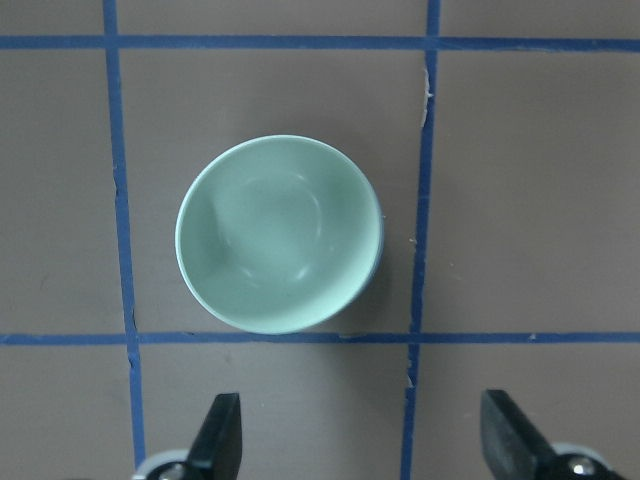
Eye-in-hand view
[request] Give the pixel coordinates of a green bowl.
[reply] (275, 235)
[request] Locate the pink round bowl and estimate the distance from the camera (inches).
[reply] Not in the image
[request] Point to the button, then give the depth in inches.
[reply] No button in view
